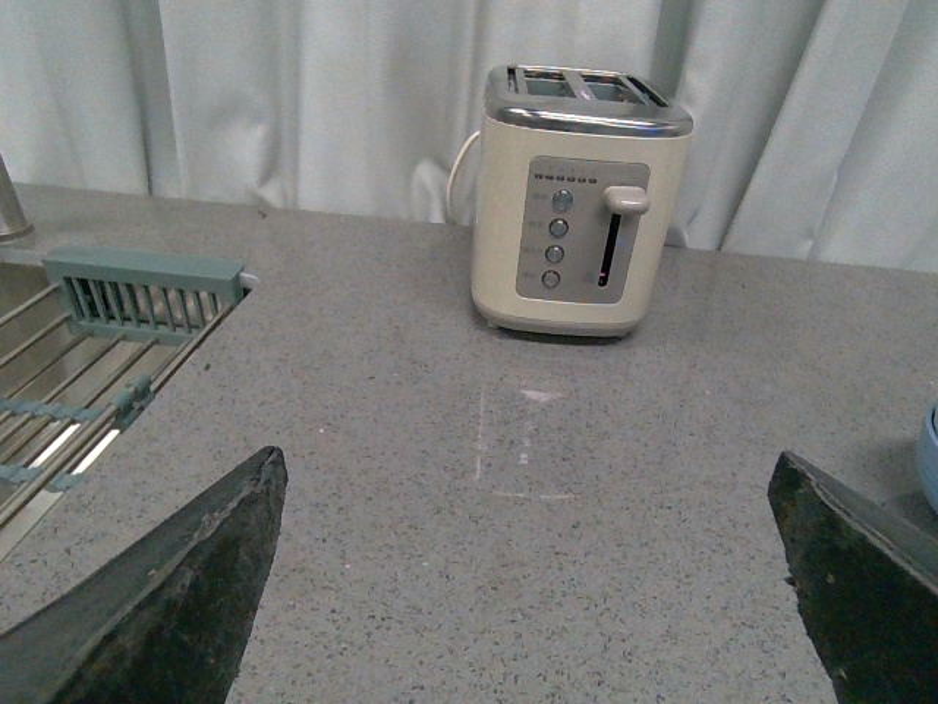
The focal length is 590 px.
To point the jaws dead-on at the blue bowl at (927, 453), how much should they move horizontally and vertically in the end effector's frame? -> right by 26.5 centimeters, down by 15.5 centimeters
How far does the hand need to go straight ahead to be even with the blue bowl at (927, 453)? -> about 19.3 centimeters
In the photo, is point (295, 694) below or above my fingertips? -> below
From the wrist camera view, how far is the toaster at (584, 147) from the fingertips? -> about 34.4 centimeters
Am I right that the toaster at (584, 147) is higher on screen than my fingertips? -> yes
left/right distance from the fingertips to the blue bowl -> right by 26.5 centimeters
